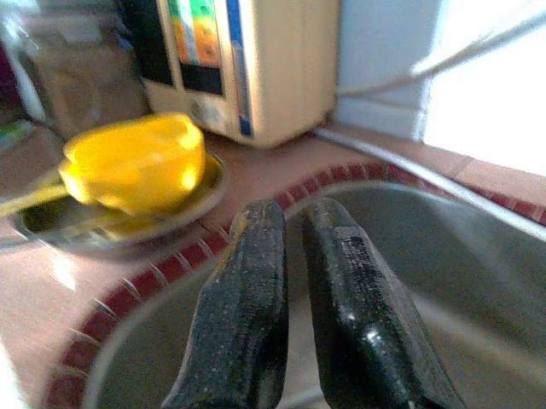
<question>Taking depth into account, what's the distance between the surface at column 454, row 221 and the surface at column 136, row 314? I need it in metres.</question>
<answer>approx. 0.275 metres</answer>
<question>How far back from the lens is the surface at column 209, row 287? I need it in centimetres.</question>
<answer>approx. 6.4 centimetres</answer>
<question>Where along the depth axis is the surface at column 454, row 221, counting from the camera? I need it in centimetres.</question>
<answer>approx. 31.0 centimetres</answer>
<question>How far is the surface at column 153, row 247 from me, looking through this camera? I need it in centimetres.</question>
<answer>approx. 24.8 centimetres</answer>
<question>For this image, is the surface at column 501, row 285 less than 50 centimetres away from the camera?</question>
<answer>yes</answer>
